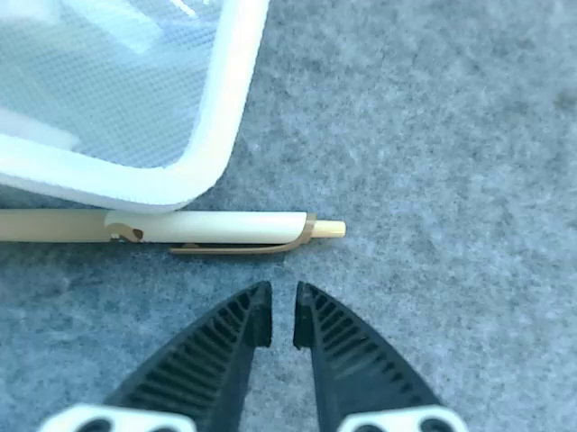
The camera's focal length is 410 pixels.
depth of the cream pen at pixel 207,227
129mm

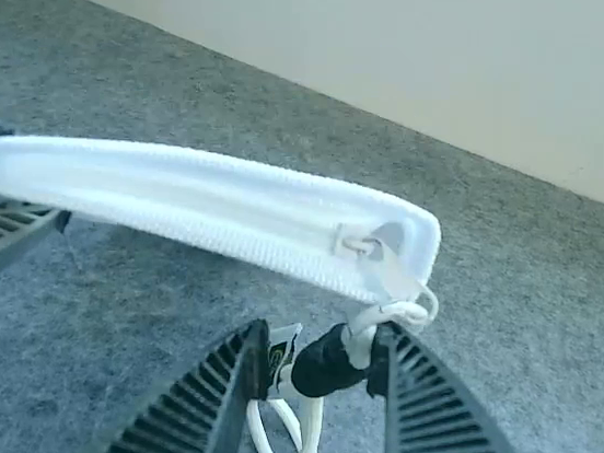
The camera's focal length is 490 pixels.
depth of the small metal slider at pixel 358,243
125mm

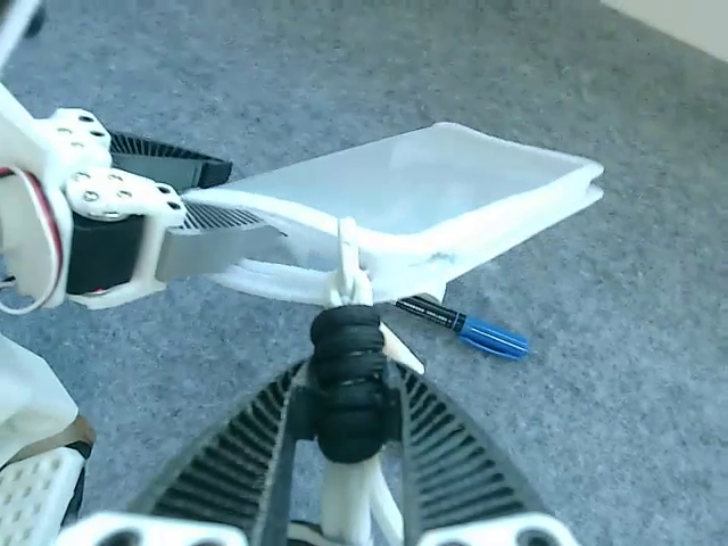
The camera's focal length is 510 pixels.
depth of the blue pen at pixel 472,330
296mm

